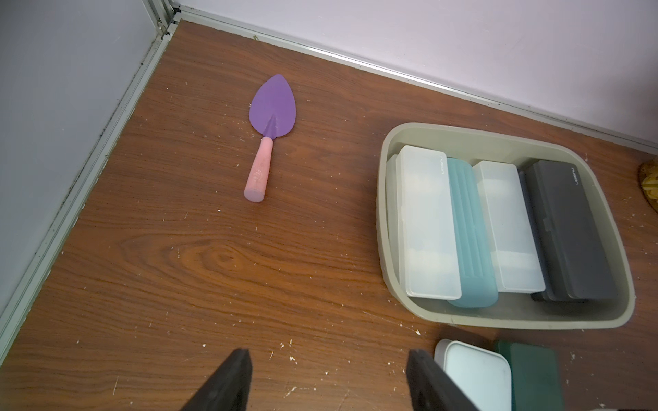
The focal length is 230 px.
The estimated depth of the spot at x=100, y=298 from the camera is 0.272 m.
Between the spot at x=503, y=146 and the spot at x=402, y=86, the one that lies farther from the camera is the spot at x=402, y=86.
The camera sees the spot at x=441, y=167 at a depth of 0.345 m.
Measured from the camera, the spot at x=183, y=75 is 0.390 m away.
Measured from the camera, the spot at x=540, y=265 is 0.343 m away.
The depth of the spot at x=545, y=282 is 0.335 m.
